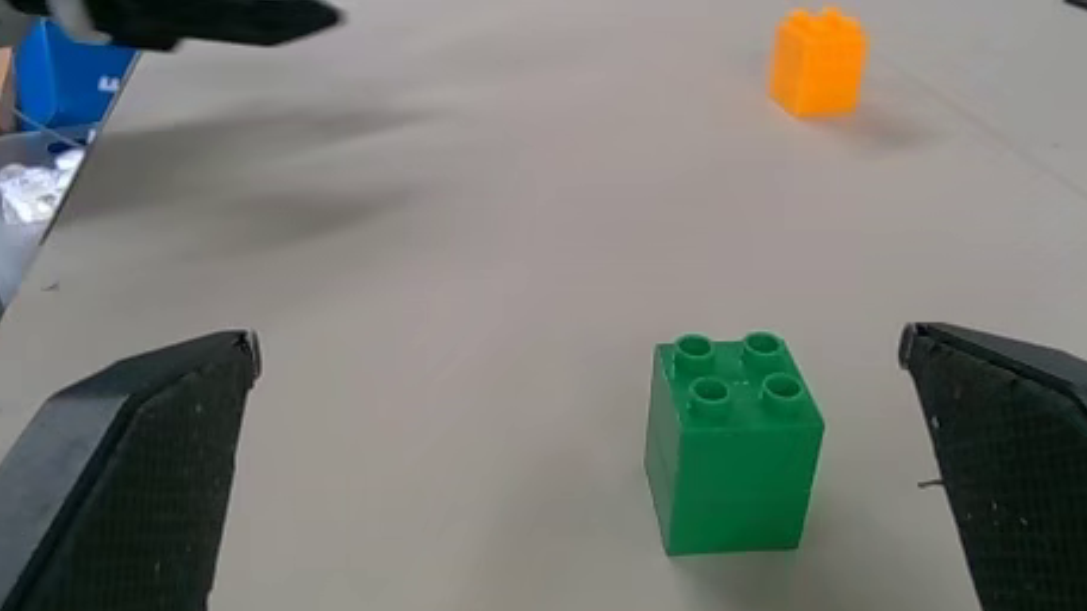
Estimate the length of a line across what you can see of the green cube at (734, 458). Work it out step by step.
Physical span ≈ 4.8 cm
Endpoints: (730, 343), (738, 553)
Apparent span = √((738 − 730)² + (553 − 343)²) = 210 px
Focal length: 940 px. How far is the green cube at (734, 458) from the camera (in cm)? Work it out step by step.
Depth = focal length × physical span ÷ apparent span = 940 × 4.8 ÷ 210 = 21.5 cm
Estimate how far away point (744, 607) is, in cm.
20.2
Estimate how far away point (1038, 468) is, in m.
0.079
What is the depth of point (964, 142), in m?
0.413
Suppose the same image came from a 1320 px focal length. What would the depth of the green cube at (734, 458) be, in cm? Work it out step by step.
Depth = focal length × physical span ÷ apparent span = 1320 × 4.8 ÷ 210 = 30.2 cm
